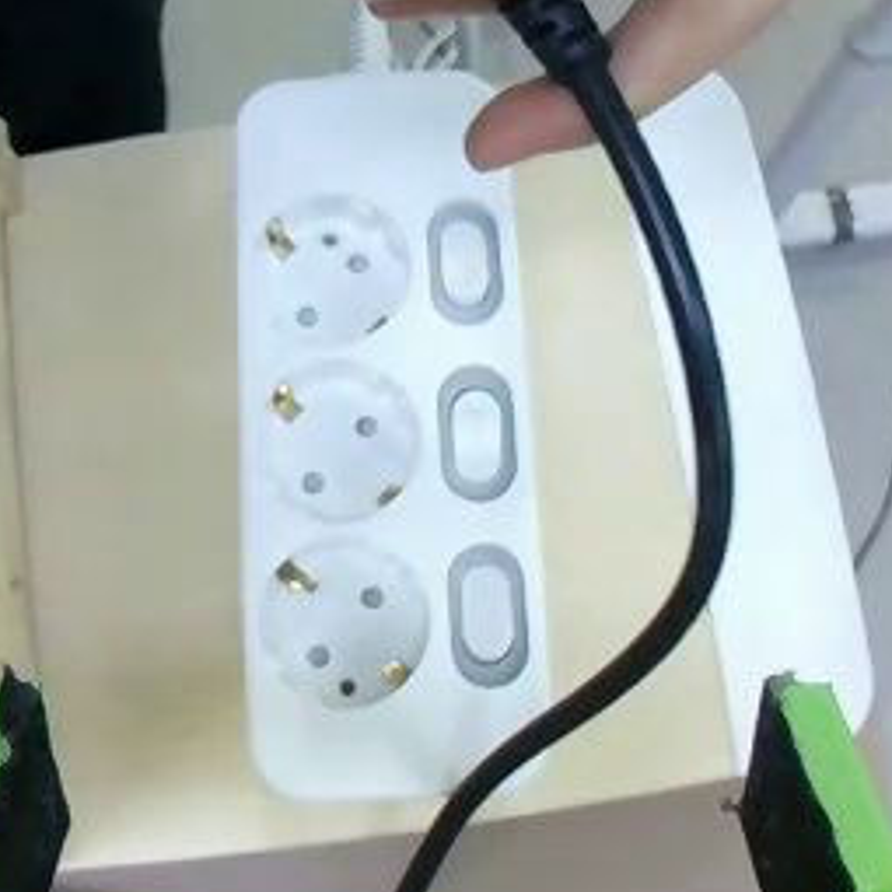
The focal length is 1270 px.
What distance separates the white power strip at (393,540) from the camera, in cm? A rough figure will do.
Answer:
28 cm
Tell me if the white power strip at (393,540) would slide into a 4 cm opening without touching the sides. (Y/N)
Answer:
N
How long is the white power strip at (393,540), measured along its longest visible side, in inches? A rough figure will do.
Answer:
7 in
